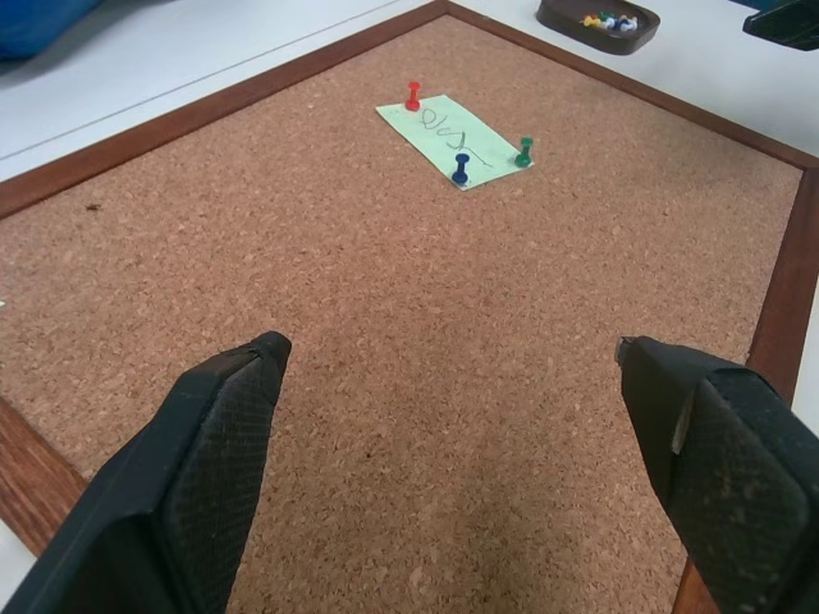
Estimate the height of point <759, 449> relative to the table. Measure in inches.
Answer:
3.8 in
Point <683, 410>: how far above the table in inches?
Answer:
3.4 in
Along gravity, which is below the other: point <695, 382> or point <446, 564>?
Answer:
point <446, 564>
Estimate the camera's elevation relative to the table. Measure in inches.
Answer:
5.9 in
